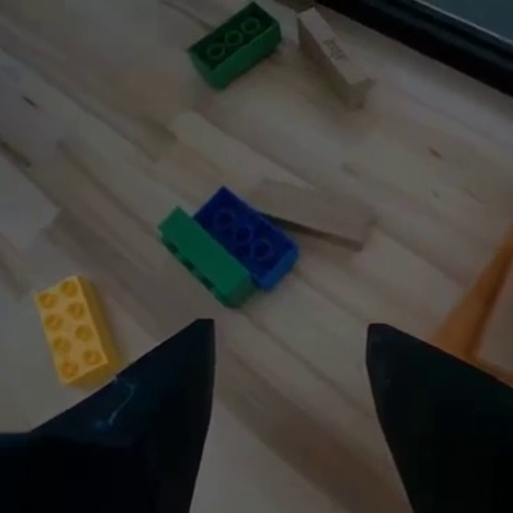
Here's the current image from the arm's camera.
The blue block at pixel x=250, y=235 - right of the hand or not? no
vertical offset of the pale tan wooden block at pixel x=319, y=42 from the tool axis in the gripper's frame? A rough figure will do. The gripper's vertical error to the pale tan wooden block at pixel x=319, y=42, expressed in its own frame, is 8 centimeters up.
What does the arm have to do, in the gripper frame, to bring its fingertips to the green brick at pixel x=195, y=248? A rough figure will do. In the tool frame, the offset from the fingertips to the green brick at pixel x=195, y=248 is 4 centimeters to the left, 4 centimeters down and 16 centimeters forward.
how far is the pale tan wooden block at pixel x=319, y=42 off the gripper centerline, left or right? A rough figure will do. With respect to the gripper tips, the lateral displacement of the pale tan wooden block at pixel x=319, y=42 is 4 centimeters to the right.
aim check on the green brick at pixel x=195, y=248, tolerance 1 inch no
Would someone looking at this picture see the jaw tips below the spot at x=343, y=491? No.
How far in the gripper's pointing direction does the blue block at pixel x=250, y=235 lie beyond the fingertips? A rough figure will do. Along where the gripper points, the separation between its tips and the blue block at pixel x=250, y=235 is 17 centimeters.
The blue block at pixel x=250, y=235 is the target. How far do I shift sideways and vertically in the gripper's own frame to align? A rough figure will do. To center the blue block at pixel x=250, y=235 on the tool axis, the gripper moves 1 centimeter to the left and 3 centimeters down.
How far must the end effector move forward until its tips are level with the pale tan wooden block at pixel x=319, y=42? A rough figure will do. The approach-axis offset between the TCP and the pale tan wooden block at pixel x=319, y=42 is 26 centimeters.
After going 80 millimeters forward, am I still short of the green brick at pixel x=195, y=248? yes
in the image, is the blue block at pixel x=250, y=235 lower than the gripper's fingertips No.
